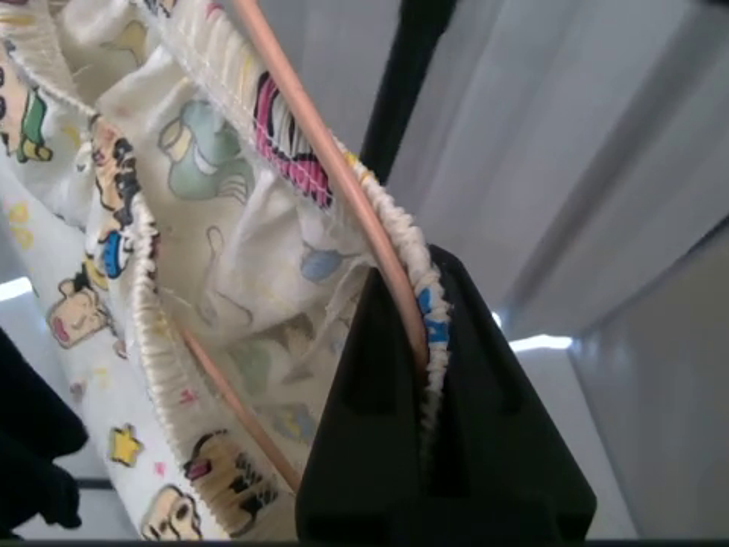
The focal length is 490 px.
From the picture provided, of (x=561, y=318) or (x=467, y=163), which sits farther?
(x=561, y=318)

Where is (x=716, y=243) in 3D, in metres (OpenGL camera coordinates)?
(0.826, 0.070, -1.124)

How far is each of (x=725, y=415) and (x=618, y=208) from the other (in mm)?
539

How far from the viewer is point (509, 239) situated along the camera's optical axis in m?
1.064

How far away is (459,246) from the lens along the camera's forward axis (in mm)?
1062

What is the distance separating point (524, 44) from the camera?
2.317 ft

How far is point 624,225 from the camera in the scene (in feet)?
3.468

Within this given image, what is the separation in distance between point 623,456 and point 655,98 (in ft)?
3.223

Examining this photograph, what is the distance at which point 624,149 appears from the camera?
875 millimetres

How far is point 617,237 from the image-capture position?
3.579ft

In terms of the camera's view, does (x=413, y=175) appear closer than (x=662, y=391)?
Yes

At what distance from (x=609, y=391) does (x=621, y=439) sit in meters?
0.133

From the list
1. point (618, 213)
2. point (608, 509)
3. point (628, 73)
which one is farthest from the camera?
point (608, 509)

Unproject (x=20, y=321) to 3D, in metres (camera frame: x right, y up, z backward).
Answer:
(-0.798, -0.111, -1.132)

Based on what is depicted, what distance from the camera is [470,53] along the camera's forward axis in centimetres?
71.7

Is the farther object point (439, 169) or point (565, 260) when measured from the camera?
point (565, 260)

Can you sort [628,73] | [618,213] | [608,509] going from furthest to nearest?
[608,509] > [618,213] > [628,73]

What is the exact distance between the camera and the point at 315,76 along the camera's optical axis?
29.77 inches

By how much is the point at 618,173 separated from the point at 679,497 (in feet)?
2.700

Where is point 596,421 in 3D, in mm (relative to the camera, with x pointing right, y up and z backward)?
(678, -433, -1413)

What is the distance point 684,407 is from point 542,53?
946mm

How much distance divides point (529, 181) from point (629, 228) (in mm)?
318

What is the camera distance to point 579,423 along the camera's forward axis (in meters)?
1.394
